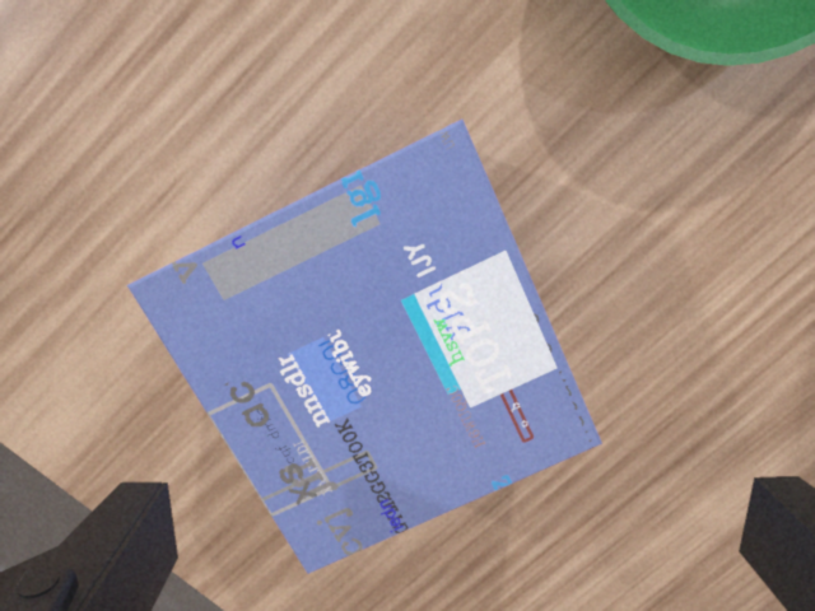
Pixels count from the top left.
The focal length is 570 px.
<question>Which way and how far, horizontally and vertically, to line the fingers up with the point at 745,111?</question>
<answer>Go 105 millimeters to the right and 74 millimeters up.</answer>
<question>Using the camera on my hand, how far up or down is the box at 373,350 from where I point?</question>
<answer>Around 19 millimeters up, I think.</answer>
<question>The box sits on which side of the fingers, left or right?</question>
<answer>For the box, it's left.</answer>
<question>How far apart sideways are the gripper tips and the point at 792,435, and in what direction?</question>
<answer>It's 142 millimeters to the right.</answer>
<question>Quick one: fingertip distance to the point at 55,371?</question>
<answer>It measures 168 millimeters.</answer>
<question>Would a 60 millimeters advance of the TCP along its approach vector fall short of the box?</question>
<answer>No</answer>
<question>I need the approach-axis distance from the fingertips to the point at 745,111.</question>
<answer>111 millimeters forward.</answer>
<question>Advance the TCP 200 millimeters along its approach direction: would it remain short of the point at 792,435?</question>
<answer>No</answer>
